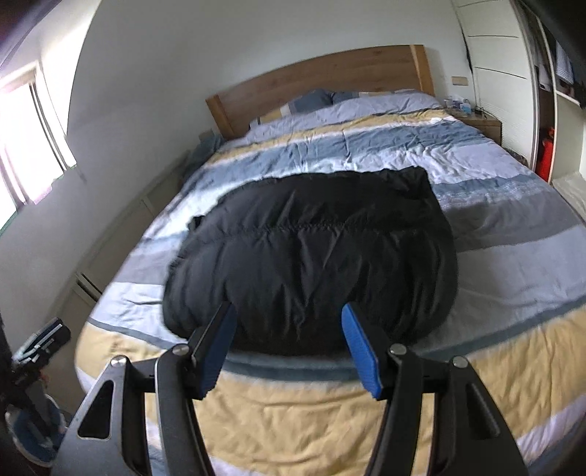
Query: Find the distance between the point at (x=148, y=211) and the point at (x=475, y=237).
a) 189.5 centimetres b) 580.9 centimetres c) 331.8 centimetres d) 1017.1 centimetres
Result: a
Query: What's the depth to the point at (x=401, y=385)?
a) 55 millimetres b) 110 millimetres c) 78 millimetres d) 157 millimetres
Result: a
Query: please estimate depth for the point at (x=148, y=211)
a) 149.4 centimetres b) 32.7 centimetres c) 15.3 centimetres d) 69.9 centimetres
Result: a
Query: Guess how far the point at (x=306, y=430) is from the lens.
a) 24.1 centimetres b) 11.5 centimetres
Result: a
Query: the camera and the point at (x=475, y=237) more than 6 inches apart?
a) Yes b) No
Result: a
